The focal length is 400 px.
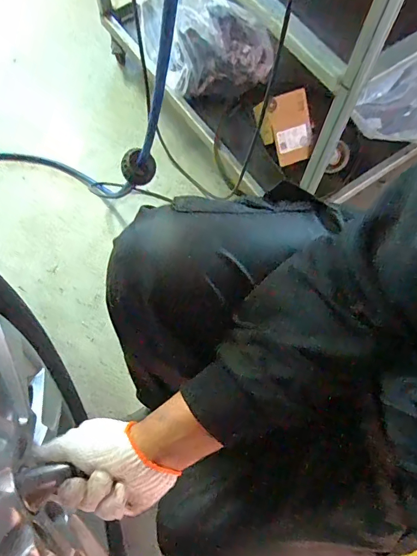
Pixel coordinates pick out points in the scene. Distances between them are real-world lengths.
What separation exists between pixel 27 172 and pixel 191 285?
893mm

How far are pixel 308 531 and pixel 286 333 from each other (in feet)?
0.838

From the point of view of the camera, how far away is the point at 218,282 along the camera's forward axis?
38.2 centimetres

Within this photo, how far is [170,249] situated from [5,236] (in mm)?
789

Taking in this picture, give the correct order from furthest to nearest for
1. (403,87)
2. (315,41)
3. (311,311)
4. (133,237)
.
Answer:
(403,87) > (315,41) > (133,237) > (311,311)

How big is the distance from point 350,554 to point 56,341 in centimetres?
72.3

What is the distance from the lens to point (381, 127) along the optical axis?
3.570 feet

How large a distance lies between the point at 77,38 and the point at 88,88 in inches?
4.56

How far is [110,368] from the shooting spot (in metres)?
0.885

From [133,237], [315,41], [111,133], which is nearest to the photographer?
[133,237]

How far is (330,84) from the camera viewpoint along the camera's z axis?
0.613 metres

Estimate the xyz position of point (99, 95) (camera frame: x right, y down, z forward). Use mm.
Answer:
(-310, -490, 1218)

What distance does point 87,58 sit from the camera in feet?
3.995

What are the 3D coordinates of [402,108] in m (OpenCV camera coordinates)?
(0.462, -0.383, 1.036)

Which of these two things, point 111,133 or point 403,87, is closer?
point 403,87

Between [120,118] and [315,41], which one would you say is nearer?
[315,41]

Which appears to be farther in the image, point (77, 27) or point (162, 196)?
point (77, 27)

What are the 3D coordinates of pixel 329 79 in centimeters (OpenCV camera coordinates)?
(16.8, -26.3, 60.9)

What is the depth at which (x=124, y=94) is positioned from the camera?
1241mm

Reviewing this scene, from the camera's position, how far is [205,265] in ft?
1.256

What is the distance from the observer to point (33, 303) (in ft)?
3.070

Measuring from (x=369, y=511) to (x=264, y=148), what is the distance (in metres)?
0.861

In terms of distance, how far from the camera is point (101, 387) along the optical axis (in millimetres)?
851
